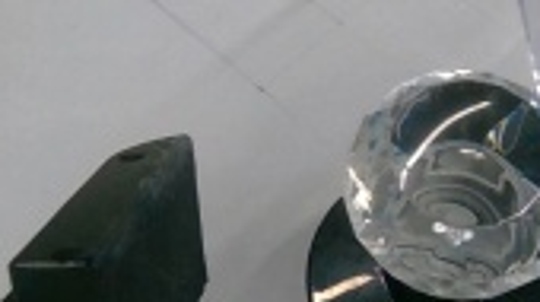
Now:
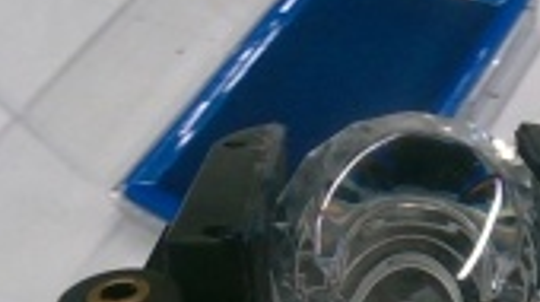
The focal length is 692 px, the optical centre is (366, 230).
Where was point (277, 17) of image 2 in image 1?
out of view
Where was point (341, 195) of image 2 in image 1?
moved
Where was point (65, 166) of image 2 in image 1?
[445, 29]
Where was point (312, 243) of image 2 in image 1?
moved
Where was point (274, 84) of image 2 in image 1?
out of view
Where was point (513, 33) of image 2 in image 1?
out of view
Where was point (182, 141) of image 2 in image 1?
out of view
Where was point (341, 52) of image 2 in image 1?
out of view
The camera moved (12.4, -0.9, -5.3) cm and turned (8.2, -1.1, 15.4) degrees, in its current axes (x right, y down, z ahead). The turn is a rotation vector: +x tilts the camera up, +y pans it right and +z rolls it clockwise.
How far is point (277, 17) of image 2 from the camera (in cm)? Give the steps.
Match in image 1: out of view, so can't triangulate
Estimated depth ≈ 25.0 cm
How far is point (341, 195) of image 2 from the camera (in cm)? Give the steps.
Match in image 1: it moved, so can't triangulate
Estimated depth ≈ 9.8 cm
